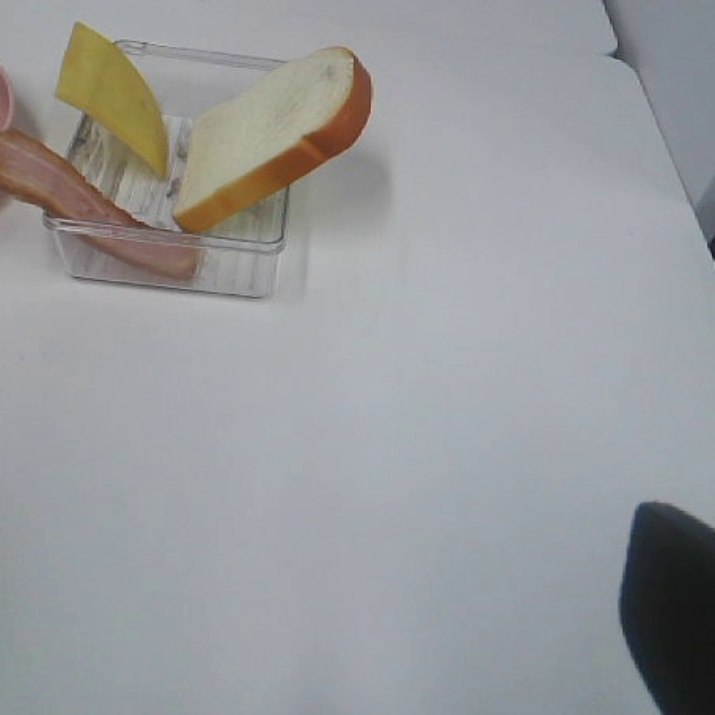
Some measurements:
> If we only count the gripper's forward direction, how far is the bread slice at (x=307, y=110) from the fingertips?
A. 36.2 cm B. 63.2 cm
A
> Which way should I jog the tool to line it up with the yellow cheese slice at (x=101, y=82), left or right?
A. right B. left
B
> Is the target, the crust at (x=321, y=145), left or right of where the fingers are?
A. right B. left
A
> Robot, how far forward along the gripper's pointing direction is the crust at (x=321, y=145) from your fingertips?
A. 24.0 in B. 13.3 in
B
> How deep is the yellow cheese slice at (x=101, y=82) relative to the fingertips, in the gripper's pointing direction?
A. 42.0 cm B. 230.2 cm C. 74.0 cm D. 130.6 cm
A
